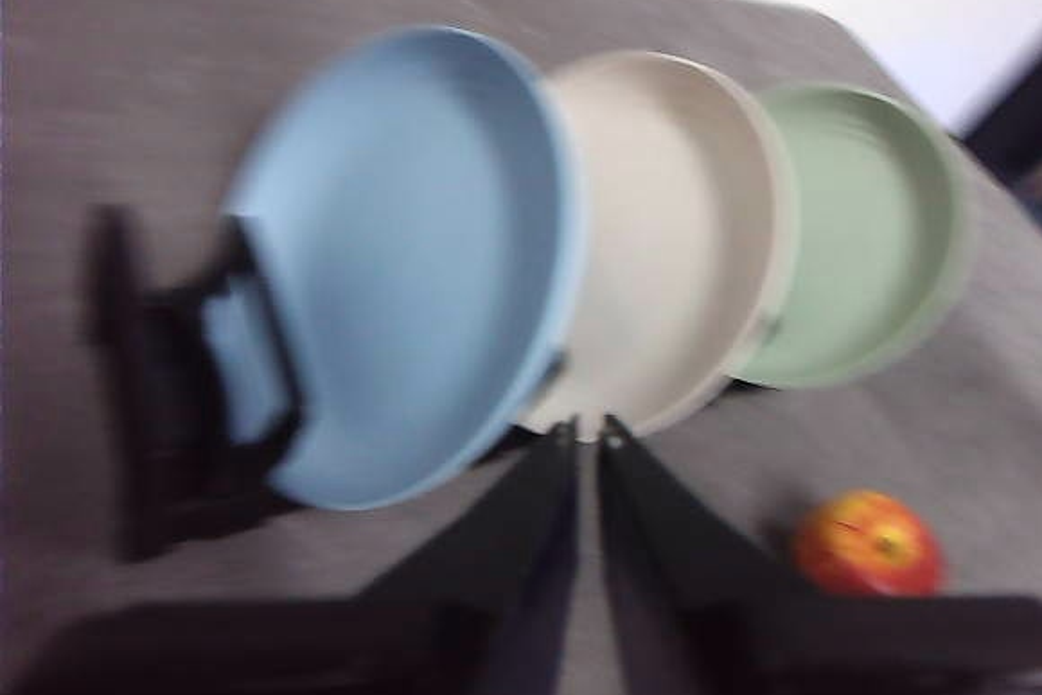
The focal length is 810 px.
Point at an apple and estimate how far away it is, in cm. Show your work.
Position in the image: (859, 545)
Edges: (794, 543), (936, 543)
Span in the image = 936 - 794 = 142 px
True span ≈ 7.1 cm
Depth = focal length * true span / span in the image = 810 * 7.1 / 142 = 40.5 cm
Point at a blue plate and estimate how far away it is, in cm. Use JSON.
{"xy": [405, 194], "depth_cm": 35.5}
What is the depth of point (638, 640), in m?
0.10
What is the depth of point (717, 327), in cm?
36.0
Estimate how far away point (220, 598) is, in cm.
32.6
